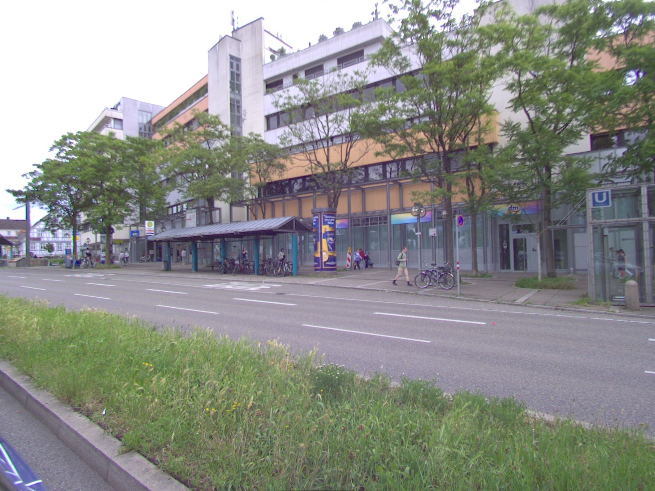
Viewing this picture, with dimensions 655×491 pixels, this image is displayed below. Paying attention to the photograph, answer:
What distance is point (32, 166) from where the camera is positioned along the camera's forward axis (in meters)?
38.4

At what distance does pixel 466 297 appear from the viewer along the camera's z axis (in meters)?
14.8

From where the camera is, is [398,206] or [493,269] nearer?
[493,269]

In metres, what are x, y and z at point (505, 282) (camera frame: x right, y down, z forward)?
(8.95, 1.79, 20.64)

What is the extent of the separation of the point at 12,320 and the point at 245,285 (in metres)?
15.8

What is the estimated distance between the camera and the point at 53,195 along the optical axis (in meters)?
37.8

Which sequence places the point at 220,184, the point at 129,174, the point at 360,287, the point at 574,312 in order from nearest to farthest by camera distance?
the point at 574,312 < the point at 360,287 < the point at 220,184 < the point at 129,174

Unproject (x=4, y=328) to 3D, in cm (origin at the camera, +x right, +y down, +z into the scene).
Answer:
(-489, 123, 616)

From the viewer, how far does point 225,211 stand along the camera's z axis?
4434 centimetres

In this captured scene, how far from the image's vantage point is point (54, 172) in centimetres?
3767

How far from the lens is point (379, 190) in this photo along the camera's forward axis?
32927mm

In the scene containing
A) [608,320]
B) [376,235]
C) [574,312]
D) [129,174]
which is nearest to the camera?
[608,320]

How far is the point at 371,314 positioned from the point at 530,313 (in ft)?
15.2

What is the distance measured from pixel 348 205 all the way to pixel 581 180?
18.3 meters

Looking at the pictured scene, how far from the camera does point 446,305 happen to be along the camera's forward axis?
13.8 metres

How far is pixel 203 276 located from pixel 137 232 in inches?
1272

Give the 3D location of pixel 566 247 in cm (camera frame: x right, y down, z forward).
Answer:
(1617, 13, 2769)

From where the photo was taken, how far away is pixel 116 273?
111ft

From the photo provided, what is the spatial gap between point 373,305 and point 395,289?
4.84 m

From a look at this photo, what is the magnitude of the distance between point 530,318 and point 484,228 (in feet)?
53.9

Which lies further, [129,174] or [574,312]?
[129,174]

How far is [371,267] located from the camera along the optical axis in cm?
3162
